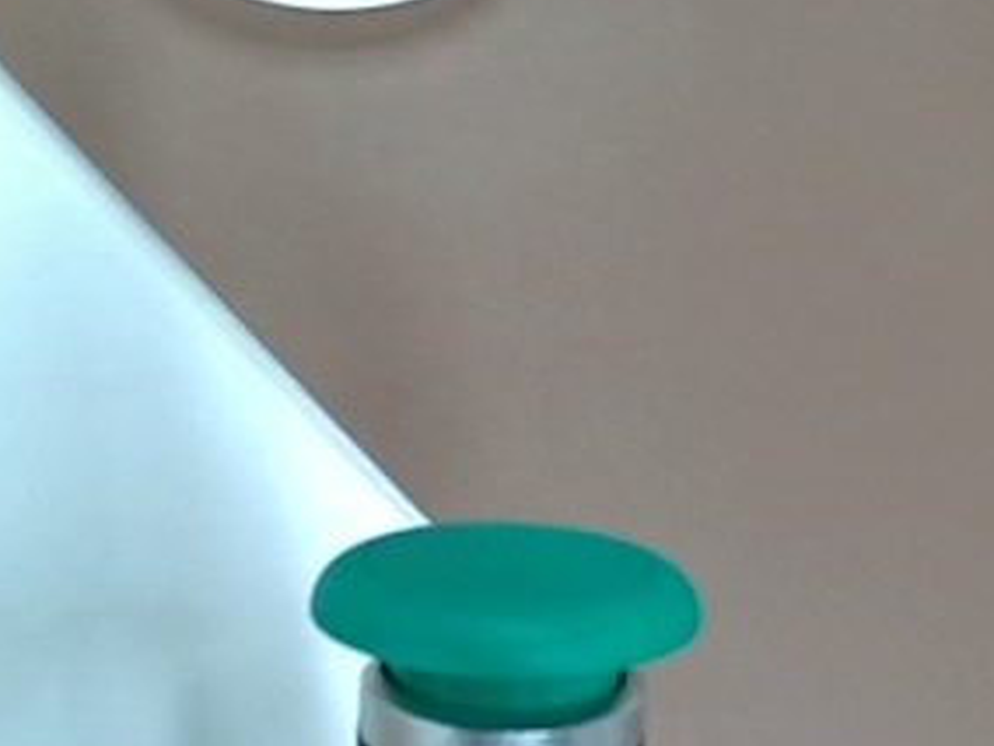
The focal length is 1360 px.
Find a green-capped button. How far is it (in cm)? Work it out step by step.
Position in the image: (498, 625)
Edge pixels: (320, 625), (698, 625)
Size in pixels = 698 - 320 = 378 px
Actual size ≈ 3.7 cm
Distance from the camera = focal length * actual size / size in pixels = 1360 * 3.7 / 378 = 13.3 cm
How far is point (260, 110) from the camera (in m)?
0.429
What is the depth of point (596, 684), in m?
0.130
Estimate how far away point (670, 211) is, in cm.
44.2
